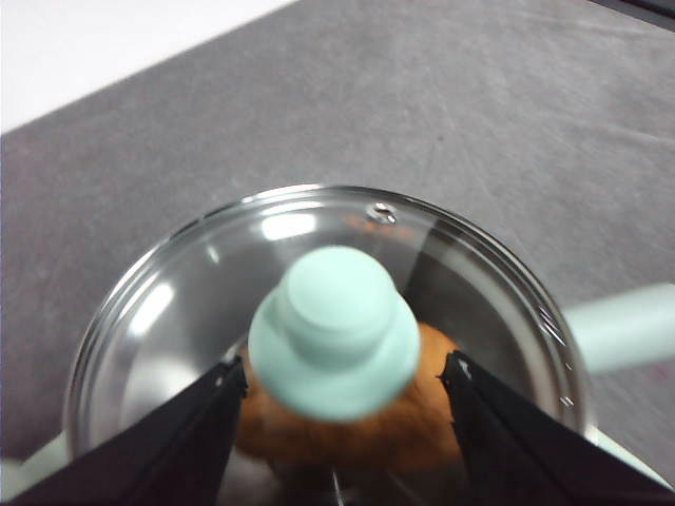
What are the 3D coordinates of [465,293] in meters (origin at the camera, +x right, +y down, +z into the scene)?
(0.049, 0.016, 0.193)

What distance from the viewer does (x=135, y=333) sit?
0.167 metres

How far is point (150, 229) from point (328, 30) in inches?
13.22

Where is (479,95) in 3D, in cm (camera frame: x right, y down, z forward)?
(13.7, -16.2, 49.3)

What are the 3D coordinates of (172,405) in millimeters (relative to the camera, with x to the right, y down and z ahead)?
(-34, 30, 94)

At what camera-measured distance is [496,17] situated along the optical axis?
59.3cm

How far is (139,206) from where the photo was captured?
1.248ft

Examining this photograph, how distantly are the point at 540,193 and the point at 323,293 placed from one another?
0.343 metres

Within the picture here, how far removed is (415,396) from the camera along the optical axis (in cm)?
15.5

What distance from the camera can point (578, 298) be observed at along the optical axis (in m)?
0.346

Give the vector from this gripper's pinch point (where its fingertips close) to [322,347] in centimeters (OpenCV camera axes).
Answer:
(-0.7, -0.6, -0.3)

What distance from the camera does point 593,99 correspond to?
0.495 metres

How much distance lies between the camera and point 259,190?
397mm

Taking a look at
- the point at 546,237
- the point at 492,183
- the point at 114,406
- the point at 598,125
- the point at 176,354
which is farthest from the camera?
the point at 598,125

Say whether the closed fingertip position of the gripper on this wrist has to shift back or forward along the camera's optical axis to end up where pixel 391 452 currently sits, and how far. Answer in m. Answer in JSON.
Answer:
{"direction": "forward", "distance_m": 0.031}

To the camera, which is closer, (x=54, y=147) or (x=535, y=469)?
(x=535, y=469)

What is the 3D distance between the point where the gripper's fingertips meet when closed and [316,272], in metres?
0.026

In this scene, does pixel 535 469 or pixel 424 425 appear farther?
pixel 424 425

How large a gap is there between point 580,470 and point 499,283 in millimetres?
116

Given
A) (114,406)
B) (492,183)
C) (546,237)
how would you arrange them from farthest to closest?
1. (492,183)
2. (546,237)
3. (114,406)

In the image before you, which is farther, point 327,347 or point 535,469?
point 327,347

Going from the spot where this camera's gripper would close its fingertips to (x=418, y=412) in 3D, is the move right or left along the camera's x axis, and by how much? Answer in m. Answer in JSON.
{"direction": "right", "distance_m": 0.022}

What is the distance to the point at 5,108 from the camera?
41.9cm

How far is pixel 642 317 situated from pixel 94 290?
0.324 m

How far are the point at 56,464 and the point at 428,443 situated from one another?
14.9 cm

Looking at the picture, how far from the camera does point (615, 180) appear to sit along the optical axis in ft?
1.384

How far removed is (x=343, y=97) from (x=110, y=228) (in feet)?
0.828
